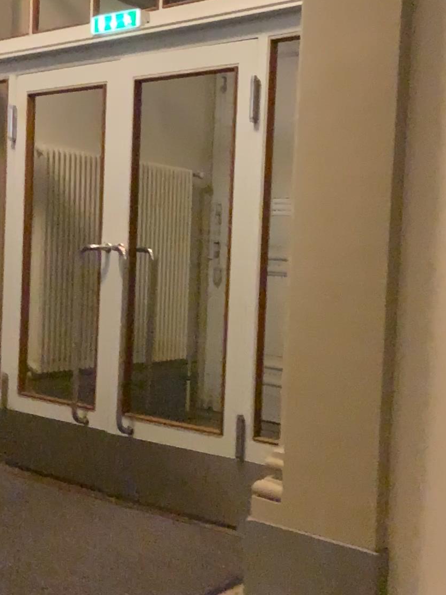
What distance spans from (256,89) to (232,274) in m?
0.82

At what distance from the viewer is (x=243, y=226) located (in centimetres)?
376

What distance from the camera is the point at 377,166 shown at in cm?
274

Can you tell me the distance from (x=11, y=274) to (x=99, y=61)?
1293 millimetres

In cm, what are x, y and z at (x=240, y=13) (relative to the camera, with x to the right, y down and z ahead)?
(8, -126, 378)

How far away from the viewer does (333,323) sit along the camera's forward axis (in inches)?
113

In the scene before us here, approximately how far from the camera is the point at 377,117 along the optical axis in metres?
2.74

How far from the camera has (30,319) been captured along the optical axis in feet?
15.9

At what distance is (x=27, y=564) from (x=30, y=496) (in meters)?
0.92

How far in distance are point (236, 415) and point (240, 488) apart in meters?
0.32

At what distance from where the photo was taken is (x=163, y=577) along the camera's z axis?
10.5 feet

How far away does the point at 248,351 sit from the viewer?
150 inches

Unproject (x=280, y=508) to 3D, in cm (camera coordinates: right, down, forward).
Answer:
(20, 74, 301)

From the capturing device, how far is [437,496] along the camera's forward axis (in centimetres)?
272

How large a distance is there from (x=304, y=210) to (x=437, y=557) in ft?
3.97

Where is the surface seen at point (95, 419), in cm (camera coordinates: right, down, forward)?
(-65, 62, 440)

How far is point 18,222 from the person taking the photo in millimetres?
4761

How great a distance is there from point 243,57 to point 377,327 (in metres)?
1.57
